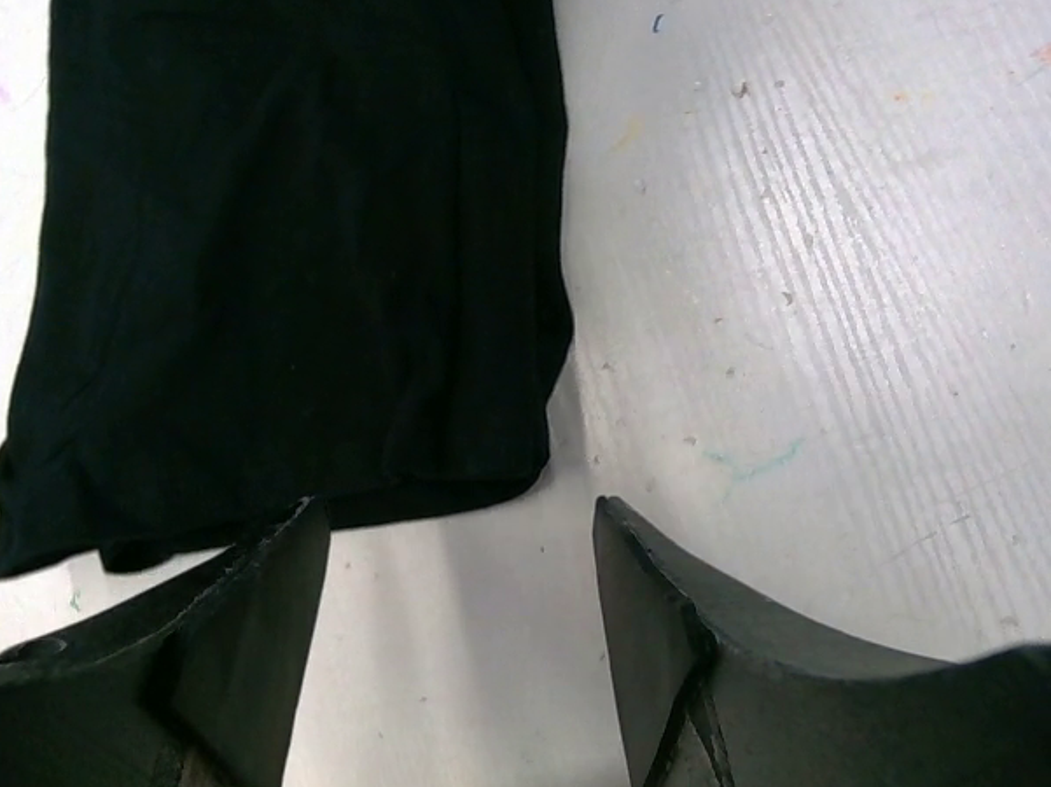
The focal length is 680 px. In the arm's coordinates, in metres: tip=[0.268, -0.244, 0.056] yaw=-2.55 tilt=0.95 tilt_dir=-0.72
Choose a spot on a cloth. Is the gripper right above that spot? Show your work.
Cloth: pixel (282, 252)
Spot straight below the gripper: (520, 496)
Gap right in the image ≈ -0.072 m
Gap up in the image ≈ 0.072 m
Image right, in the arm's axes = (cos(yaw), sin(yaw)) = (cos(-2.55), sin(-2.55)) = (-0.830, -0.558)
Image up, in the arm's axes = (-sin(yaw), cos(yaw)) = (0.558, -0.830)
Move = gap right · image right + gap up · image up = -0.072 · (-0.830, -0.558) + 0.072 · (0.558, -0.830) = (0.100, -0.020) m
Goal = tip + move = (0.268, -0.244) + (0.100, -0.020) = (0.368, -0.264) m
Length of the move = √(0.100² + (-0.020)²) = 0.102 m
Lined up (within 0.02 m)? 0.102 ≥ 0.02, so no
